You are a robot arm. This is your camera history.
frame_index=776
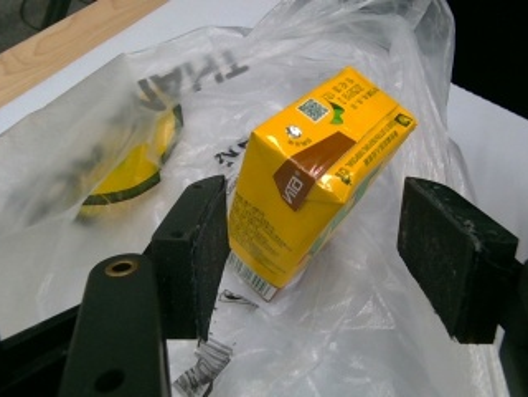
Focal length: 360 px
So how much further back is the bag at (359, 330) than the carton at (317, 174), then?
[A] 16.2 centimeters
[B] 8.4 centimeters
[B]
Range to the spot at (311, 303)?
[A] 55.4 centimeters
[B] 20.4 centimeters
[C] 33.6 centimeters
[B]
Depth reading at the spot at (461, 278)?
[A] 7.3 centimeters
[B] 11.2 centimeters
[A]
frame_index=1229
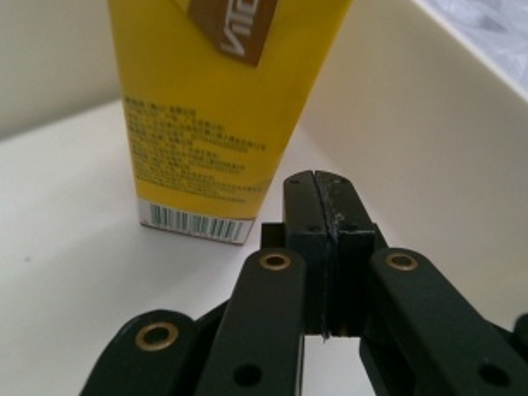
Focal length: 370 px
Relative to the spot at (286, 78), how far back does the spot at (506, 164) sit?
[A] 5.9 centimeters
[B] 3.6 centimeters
[B]
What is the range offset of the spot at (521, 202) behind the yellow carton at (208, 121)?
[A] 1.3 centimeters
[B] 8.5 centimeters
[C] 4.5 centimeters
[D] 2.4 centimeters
[D]
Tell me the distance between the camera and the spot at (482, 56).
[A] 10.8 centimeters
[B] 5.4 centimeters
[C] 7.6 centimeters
[A]
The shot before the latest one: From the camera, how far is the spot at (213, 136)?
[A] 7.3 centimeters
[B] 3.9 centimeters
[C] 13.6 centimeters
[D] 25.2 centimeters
[D]
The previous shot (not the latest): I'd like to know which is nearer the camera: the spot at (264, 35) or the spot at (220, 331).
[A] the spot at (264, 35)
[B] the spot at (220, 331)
[B]
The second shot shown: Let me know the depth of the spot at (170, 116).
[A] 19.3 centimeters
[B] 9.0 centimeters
[B]
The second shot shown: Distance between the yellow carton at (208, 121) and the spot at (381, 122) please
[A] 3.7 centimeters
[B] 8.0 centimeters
[B]
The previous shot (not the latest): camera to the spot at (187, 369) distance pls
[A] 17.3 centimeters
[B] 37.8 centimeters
[A]
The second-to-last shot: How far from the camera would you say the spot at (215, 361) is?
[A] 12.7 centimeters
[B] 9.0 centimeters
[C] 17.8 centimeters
[C]
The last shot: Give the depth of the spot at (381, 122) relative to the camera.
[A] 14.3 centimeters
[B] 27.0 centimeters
[A]
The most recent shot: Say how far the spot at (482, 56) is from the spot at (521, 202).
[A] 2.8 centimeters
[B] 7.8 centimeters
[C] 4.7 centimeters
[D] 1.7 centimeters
[C]
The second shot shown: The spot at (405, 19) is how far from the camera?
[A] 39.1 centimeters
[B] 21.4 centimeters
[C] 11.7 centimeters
[C]
